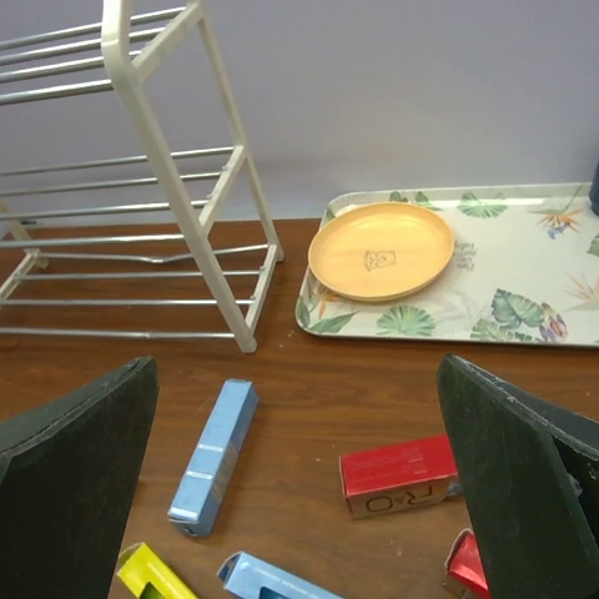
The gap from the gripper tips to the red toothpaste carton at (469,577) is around 31.4cm.
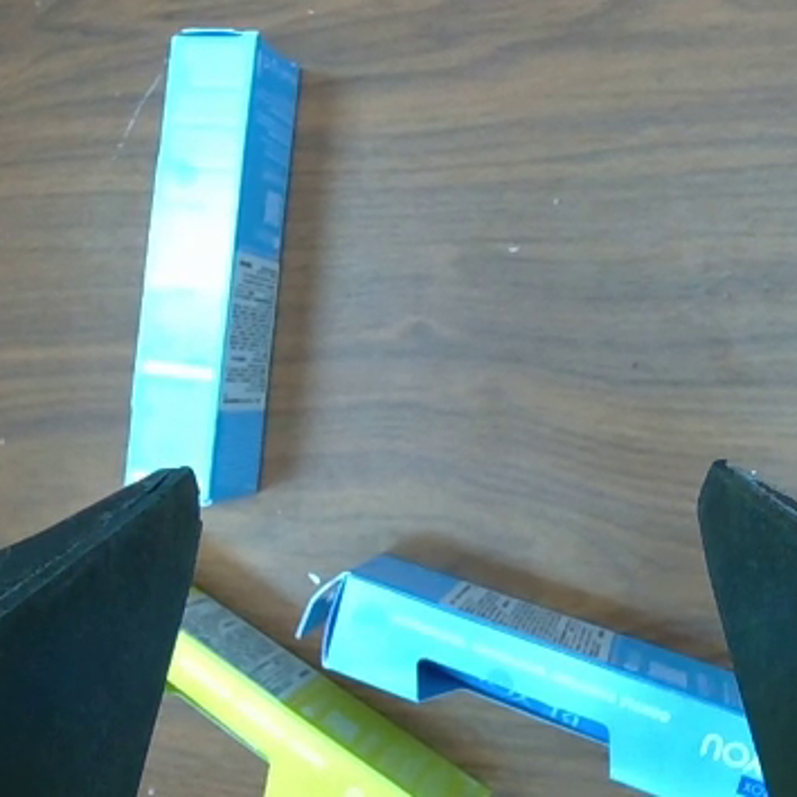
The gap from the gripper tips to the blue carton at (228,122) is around 19.1cm.
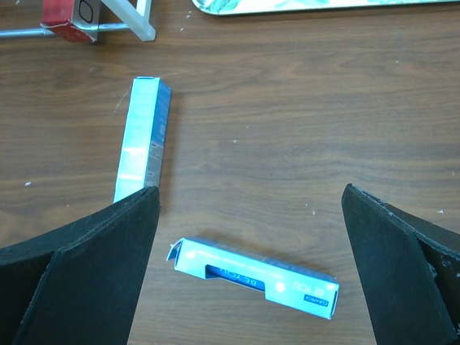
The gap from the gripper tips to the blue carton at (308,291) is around 19.3cm.
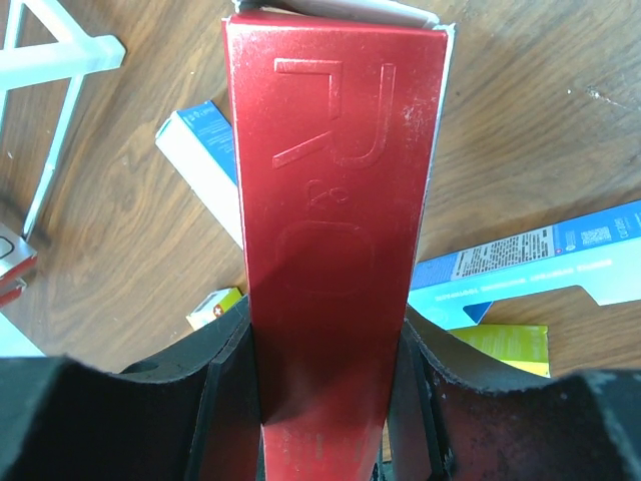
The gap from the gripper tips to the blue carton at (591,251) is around 12.9cm.
